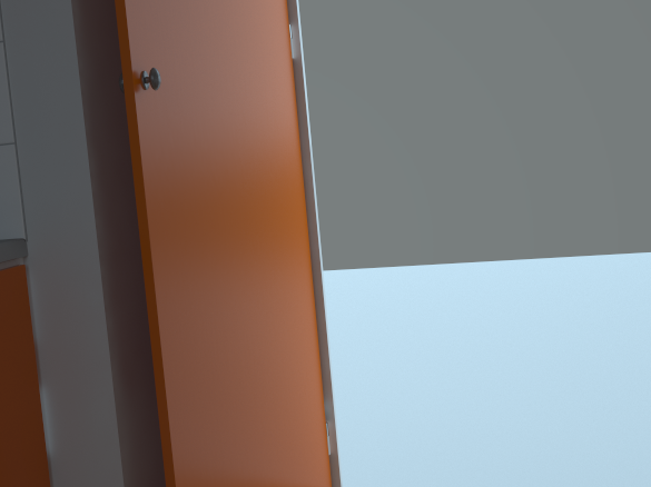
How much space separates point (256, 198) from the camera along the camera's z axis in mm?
2219

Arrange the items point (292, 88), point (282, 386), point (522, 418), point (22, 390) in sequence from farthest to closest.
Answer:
point (522, 418) → point (292, 88) → point (282, 386) → point (22, 390)

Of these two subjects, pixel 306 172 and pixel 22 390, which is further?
pixel 306 172

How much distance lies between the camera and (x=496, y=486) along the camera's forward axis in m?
5.89

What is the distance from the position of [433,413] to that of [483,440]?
784 mm

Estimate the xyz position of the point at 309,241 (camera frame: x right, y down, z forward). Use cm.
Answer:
(-4, 0, 258)

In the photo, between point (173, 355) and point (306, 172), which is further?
point (306, 172)

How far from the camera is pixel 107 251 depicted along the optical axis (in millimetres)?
1791

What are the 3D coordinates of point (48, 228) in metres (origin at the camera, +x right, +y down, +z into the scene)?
(-0.51, -0.03, 1.77)

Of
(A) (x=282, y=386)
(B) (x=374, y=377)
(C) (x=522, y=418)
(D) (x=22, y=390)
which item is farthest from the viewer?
(B) (x=374, y=377)

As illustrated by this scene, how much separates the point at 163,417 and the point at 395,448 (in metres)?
5.12

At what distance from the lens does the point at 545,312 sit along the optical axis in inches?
436

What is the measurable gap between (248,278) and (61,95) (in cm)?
62

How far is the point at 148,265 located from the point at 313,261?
912 millimetres

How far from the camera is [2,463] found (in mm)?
1655

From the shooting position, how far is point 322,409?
2.58m

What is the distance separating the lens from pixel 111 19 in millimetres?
1877

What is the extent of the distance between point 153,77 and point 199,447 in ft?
2.30

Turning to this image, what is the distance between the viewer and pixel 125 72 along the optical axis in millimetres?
1688

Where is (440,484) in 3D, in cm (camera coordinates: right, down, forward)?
(67, 142, 598)

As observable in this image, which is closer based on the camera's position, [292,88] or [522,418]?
[292,88]

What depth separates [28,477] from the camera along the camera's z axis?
1736mm

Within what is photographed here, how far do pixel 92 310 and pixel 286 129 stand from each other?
0.85m
